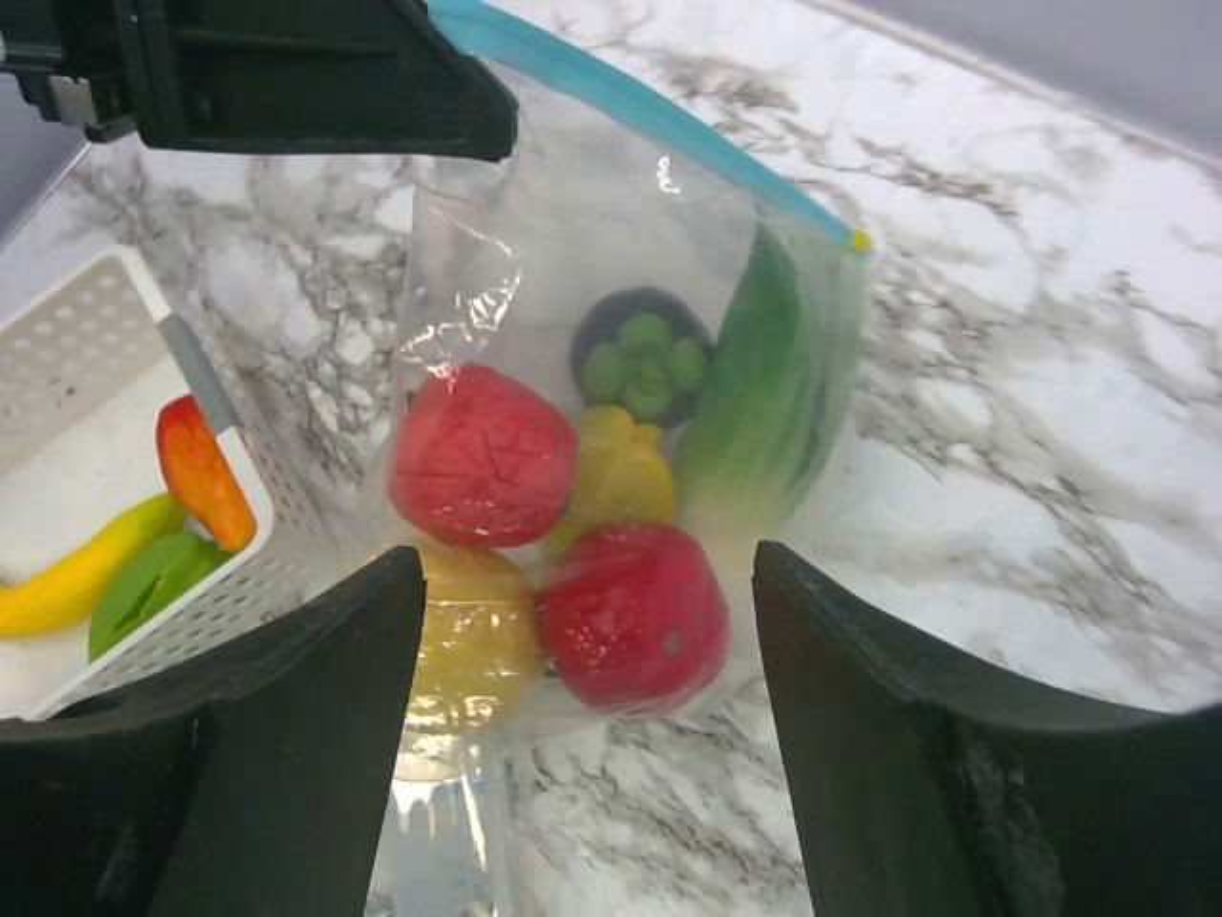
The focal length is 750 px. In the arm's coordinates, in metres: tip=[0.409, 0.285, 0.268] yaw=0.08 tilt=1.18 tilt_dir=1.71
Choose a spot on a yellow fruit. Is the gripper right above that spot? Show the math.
Yellow fruit: at (48, 602)
Spot straight below the gripper: (654, 619)
Gap right in the picture: about -0.352 m
Gap up in the picture: about 0.028 m
Picture right, in the arm's axes = (cos(yaw), sin(yaw)) = (cos(0.08), sin(0.08)) = (0.997, 0.080)
Picture up, in the arm's axes = (-sin(yaw), cos(yaw)) = (-0.080, 0.997)
Move = gap right * picture right + gap up * picture up = -0.352 * (0.997, 0.080) + 0.028 * (-0.080, 0.997) = (-0.353, 0.000) m
Target = tip + move = (0.409, 0.285) + (-0.353, 0.000) = (0.056, 0.285) m
Distance to move = sqrt((-0.353)^2 + 0.000^2) = 0.353 m
Lined up (within 0.02 m)? 0.353 >= 0.02, so no
